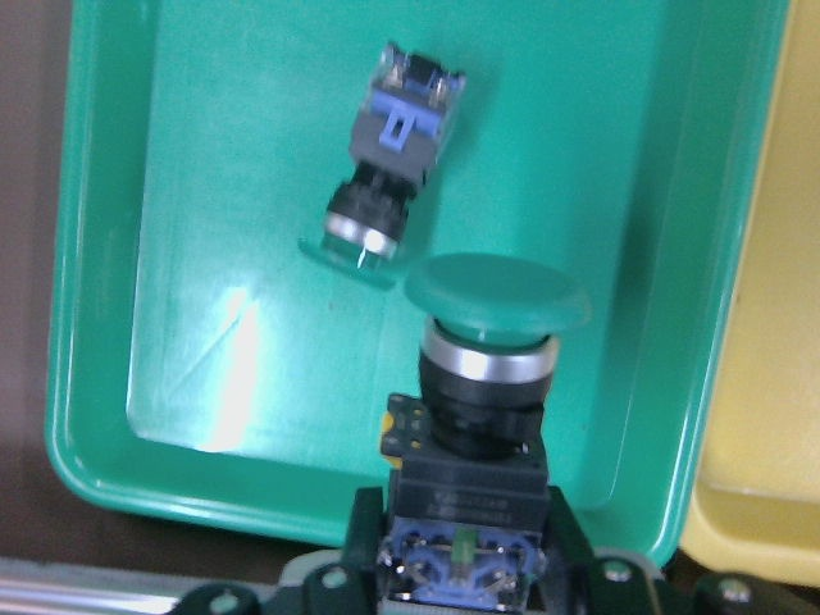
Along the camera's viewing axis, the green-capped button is 133 mm out.
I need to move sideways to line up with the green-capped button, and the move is 6 mm right.
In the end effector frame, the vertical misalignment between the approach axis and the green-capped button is 63 mm up.
